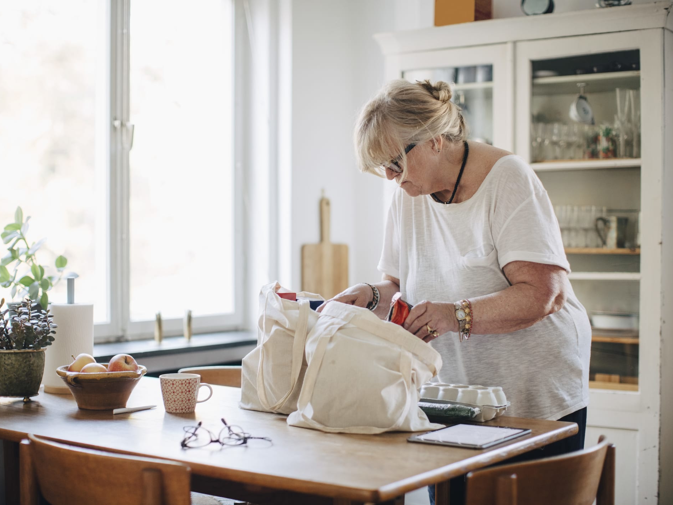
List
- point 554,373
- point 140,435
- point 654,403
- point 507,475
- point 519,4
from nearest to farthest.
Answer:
point 507,475, point 140,435, point 554,373, point 654,403, point 519,4

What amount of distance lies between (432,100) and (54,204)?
1.55 meters

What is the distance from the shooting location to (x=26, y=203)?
2423mm

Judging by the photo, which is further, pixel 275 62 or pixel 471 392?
pixel 275 62

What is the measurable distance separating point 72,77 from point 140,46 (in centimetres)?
35

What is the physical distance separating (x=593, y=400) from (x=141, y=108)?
2.09 m

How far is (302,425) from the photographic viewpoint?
4.24 feet

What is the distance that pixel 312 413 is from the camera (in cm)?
128

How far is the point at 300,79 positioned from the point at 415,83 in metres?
1.69

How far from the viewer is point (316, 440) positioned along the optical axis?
120cm

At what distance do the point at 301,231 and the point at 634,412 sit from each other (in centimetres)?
155

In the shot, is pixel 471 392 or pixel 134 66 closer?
pixel 471 392

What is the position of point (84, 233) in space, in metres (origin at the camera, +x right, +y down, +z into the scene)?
(-0.94, -0.07, 2.62)

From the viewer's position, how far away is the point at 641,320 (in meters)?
2.64

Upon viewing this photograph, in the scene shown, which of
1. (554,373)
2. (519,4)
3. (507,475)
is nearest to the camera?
(507,475)

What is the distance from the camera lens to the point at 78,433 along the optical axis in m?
1.29

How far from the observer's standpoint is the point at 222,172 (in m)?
3.19

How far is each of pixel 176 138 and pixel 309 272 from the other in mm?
829

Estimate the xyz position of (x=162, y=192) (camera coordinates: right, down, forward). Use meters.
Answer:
(-0.72, -0.25, 2.91)

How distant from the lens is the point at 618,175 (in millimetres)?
2759

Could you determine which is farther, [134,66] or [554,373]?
[134,66]

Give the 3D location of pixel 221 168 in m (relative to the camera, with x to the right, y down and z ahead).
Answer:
(-0.52, -0.38, 3.18)

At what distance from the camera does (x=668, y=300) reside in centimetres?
265
